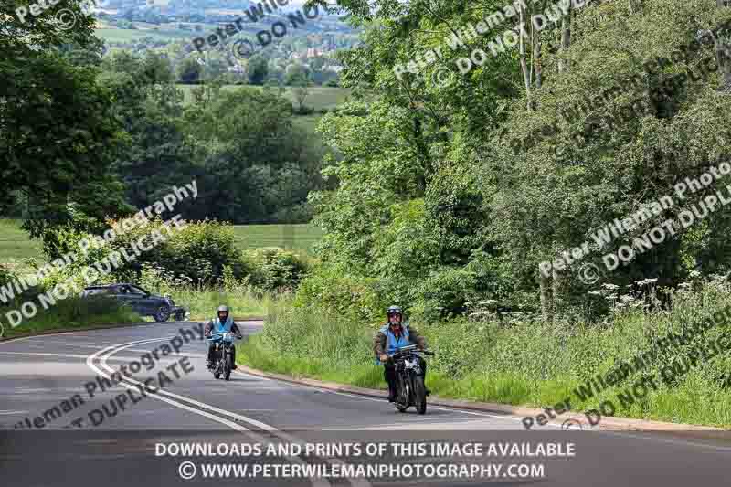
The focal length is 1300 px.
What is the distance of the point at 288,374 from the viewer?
101ft

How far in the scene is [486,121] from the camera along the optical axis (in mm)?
45156

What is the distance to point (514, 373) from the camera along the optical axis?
22109 mm

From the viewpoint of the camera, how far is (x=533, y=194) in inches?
1357

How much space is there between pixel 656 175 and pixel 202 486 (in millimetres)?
25296

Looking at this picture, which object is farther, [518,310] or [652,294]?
[518,310]

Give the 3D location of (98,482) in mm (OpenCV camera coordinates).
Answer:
(-2403, 2152, 11656)

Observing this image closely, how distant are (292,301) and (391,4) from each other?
581 inches

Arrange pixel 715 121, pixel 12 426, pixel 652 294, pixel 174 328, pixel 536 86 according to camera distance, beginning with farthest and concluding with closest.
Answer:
pixel 174 328
pixel 536 86
pixel 715 121
pixel 652 294
pixel 12 426

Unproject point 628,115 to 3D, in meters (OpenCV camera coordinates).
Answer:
(6.94, -3.38, 34.25)

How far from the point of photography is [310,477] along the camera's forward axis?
11773 millimetres

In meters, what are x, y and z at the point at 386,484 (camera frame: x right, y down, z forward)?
(0.18, 2.09, 11.22)

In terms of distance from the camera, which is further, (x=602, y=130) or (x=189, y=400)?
(x=602, y=130)

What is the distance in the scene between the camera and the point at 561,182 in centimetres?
3447

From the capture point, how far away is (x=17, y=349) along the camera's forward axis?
133ft

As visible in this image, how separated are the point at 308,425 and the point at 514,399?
4541mm

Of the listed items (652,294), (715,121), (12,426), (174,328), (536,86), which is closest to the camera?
(12,426)

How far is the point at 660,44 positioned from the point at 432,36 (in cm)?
1365

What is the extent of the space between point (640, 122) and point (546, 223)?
3.65 meters

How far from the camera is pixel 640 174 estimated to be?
114 ft

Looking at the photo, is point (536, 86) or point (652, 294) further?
point (536, 86)

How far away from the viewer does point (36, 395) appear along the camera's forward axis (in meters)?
23.9

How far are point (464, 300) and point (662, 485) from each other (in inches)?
1175
